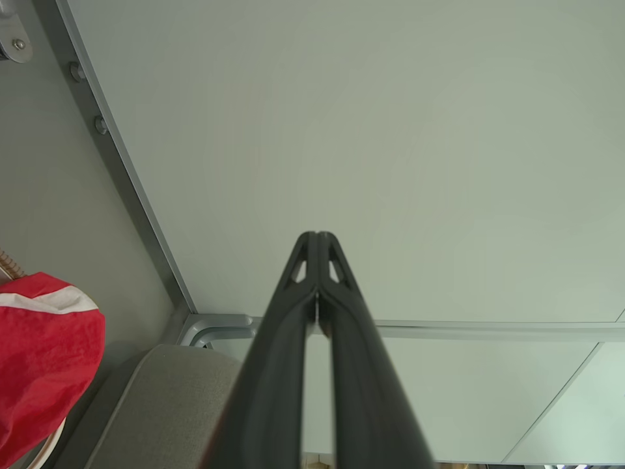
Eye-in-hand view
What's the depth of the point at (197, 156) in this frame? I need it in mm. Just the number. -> 613
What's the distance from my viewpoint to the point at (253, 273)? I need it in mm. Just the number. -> 810
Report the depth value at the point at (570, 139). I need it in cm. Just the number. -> 52.5
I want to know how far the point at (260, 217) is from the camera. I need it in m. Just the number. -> 0.697
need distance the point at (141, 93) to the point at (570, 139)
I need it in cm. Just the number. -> 74.6
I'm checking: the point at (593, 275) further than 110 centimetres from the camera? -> nope
